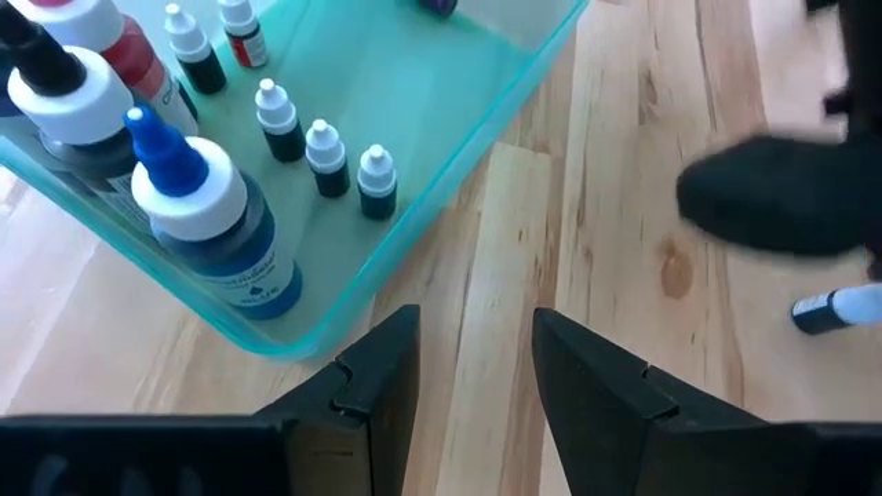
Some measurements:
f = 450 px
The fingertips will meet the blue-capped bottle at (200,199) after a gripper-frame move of 8.0 cm left, 2.6 cm up and 2.7 cm forward.
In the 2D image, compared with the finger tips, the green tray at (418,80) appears higher.
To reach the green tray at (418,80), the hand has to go left.
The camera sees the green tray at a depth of 27.5 cm.
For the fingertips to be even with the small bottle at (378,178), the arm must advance 10.9 cm.
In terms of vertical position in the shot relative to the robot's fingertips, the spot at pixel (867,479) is further down.
